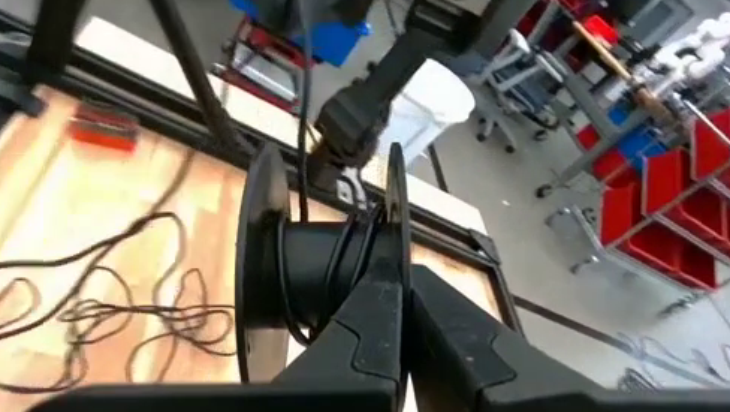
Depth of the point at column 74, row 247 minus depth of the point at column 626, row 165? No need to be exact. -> -2.7 m
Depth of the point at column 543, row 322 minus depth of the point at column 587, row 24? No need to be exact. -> -1.4 m
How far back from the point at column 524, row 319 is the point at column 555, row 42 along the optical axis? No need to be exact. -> 1.4 m
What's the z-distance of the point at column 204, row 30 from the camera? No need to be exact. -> 2.3 m
